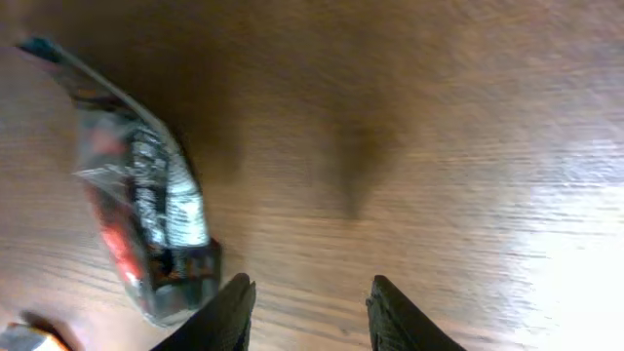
- Distance from camera to pixel (24, 100) minus distance to pixel (344, 119): what is it? Answer in a sentence.
- It's 2.2 in deeper.
- From the camera's point of view, is pixel (547, 56) more than 5 in away? (yes/no)
- no
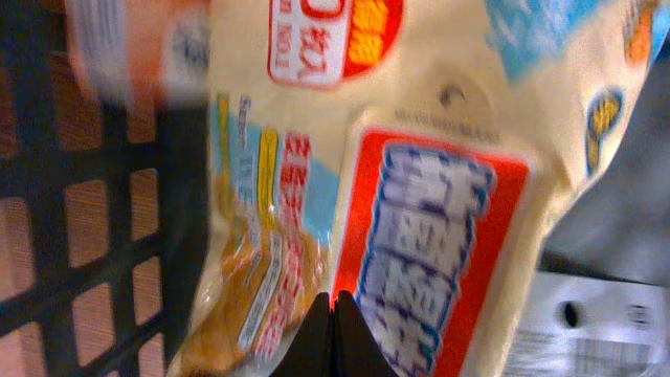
- From the camera's point of view, is pixel (555, 257) more than 4 in away? (yes/no)
- yes
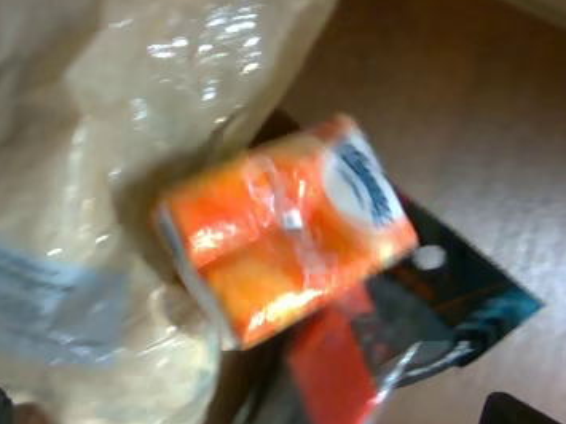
- From the camera's point of view, is the orange packet @ (289, 230) more than 10 in away? (yes/no)
- no
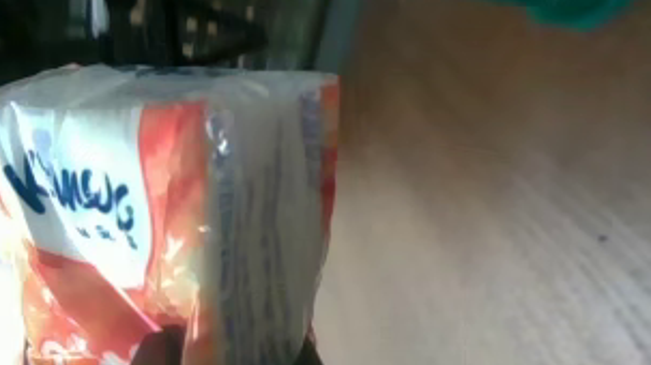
- From the camera's point of view, is the packet @ (162, 247) more than 2 in away? (yes/no)
- yes
